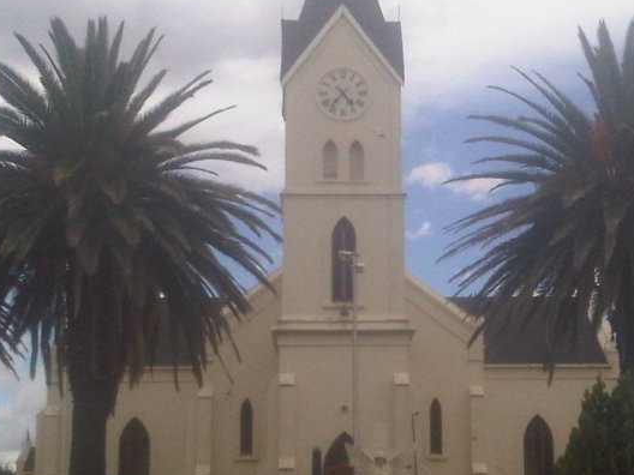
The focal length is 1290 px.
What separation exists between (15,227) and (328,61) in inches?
716

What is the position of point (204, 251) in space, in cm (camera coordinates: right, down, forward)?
(-277, 35, 3215)

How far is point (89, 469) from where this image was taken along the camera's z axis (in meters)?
31.3

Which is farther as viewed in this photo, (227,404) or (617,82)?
(227,404)

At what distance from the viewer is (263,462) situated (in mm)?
44374

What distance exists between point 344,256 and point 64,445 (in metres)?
13.0

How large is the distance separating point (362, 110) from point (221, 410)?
38.0 feet

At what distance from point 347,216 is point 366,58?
5714 millimetres

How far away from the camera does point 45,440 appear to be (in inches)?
1812

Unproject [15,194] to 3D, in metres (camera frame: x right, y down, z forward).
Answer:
(-7.15, -1.00, 31.14)

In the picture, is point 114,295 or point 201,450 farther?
point 201,450

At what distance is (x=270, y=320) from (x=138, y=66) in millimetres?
16280

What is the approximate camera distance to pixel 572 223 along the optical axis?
3210 centimetres

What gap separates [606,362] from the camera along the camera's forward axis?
156ft

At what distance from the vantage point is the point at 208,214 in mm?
31969

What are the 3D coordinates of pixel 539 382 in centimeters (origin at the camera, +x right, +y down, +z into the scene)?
(830, 539, 4778)

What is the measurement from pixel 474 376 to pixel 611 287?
14.5 m

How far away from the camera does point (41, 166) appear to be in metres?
31.3

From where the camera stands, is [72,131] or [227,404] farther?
[227,404]

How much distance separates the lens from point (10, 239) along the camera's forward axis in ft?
97.7

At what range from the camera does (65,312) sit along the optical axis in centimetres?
3126
